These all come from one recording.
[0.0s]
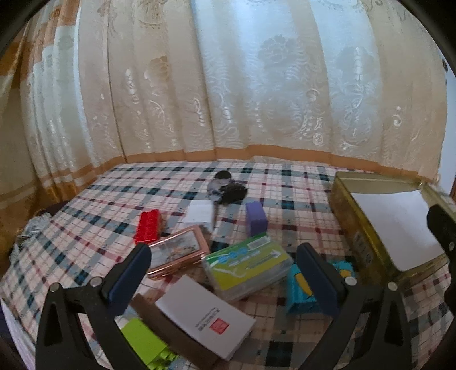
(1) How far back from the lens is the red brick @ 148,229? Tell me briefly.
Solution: I'd say 8.4 in.
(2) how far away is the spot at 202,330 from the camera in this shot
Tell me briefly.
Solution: It's about 3.9 in away.
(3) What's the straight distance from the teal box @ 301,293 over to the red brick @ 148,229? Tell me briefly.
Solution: About 7.6 in apart.
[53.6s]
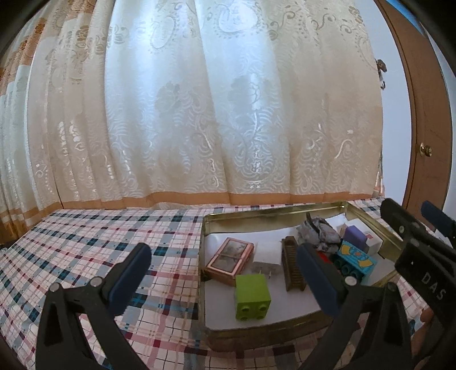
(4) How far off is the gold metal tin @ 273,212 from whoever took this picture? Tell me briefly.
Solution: 11.4 in from the camera.
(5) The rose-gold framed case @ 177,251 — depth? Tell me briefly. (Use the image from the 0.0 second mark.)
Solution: The depth is 6.8 in.
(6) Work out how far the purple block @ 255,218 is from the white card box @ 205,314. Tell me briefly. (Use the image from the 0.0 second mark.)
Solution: I get 4.5 in.
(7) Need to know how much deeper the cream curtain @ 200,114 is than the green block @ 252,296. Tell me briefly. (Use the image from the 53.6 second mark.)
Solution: I'd say 7.3 in.
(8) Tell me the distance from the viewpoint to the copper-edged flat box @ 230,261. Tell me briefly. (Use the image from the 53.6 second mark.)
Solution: Roughly 8.4 in.
